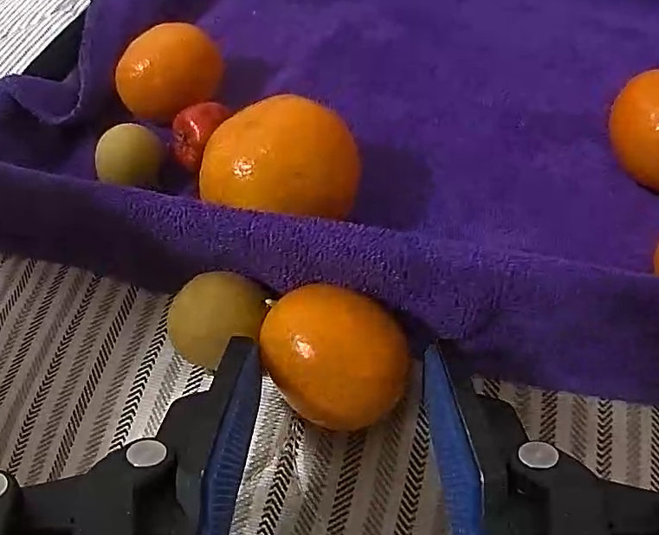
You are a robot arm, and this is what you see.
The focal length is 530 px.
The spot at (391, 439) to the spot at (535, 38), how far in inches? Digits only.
6.9
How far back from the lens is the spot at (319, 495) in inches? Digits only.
4.8
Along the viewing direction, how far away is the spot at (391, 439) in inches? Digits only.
5.0
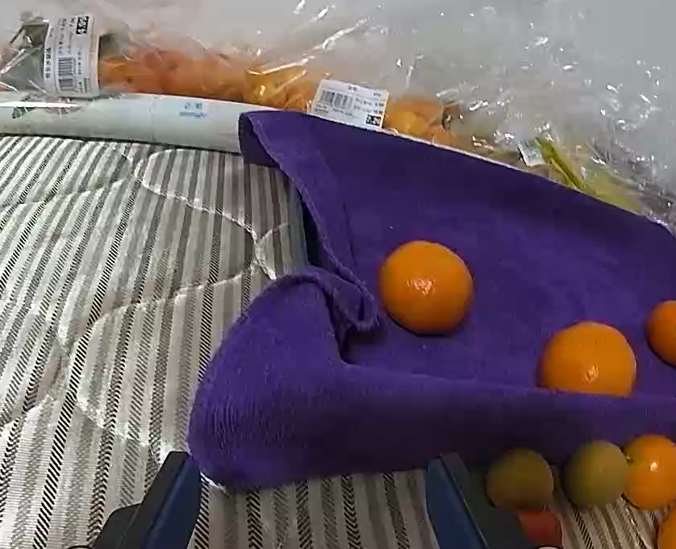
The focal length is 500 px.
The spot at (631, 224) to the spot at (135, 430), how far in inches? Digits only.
15.1
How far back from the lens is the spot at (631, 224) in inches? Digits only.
14.0
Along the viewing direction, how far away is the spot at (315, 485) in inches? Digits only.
5.8
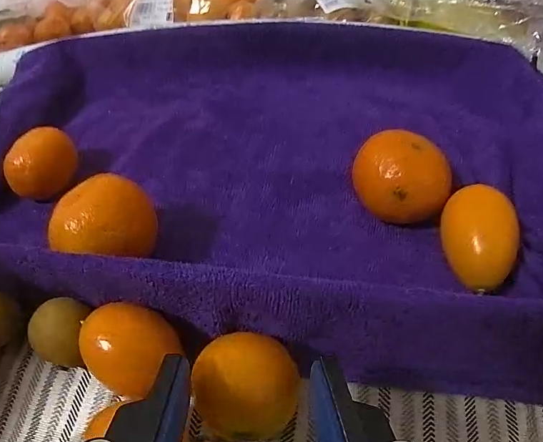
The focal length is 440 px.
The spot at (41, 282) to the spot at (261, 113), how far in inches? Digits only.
6.1
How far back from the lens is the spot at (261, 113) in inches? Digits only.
9.9
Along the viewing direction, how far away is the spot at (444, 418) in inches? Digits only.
5.2
